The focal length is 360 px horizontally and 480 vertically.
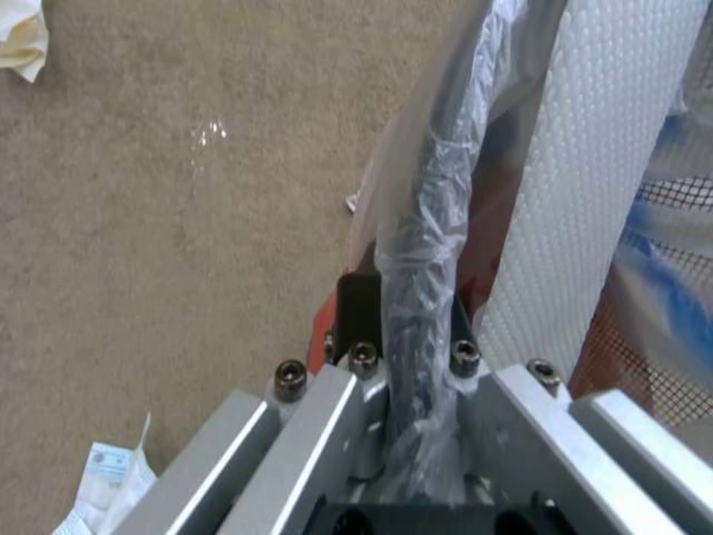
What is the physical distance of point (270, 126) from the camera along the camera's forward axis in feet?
1.603

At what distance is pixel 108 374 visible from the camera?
0.347 metres

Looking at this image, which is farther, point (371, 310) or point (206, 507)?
point (371, 310)

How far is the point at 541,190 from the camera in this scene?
0.381 ft

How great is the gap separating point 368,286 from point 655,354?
0.174 meters

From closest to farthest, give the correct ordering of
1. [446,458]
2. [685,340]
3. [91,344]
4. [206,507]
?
[206,507] < [446,458] < [685,340] < [91,344]

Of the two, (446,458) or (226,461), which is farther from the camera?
(446,458)

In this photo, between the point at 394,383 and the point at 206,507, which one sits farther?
the point at 394,383

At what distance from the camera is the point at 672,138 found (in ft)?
0.520

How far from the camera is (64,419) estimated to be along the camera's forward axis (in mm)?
327

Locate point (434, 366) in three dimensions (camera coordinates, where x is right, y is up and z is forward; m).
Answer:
(0.020, -0.019, 0.093)

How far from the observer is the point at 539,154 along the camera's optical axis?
111 mm

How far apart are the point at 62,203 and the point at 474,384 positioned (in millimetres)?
444

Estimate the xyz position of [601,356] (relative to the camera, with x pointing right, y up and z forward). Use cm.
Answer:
(14.0, -3.9, 20.8)

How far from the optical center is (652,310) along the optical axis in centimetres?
19.0

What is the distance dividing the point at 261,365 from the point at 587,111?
0.357 metres

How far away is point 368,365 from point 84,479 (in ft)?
1.138

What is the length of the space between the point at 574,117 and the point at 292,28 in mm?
525

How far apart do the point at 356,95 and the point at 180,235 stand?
301mm

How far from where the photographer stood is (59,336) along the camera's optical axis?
0.342 m

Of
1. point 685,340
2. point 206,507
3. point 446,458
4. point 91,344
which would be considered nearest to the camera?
point 206,507

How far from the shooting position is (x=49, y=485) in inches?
12.22

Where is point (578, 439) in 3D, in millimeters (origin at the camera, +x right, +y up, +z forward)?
(42, -25, 69)
